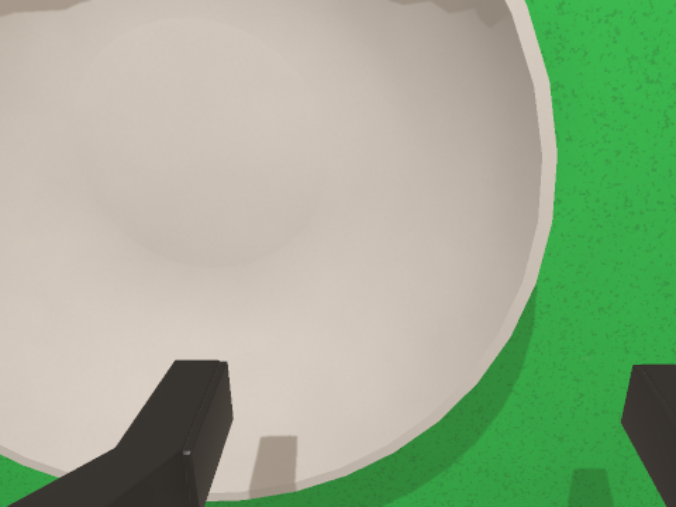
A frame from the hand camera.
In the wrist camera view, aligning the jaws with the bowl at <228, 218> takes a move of 5 centimetres to the left and 1 centimetre up.
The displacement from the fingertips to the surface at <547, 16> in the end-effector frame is 3 centimetres to the right, 6 centimetres up and 7 centimetres forward.
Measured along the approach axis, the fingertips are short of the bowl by 7 centimetres.
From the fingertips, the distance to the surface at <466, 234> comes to 5 centimetres.
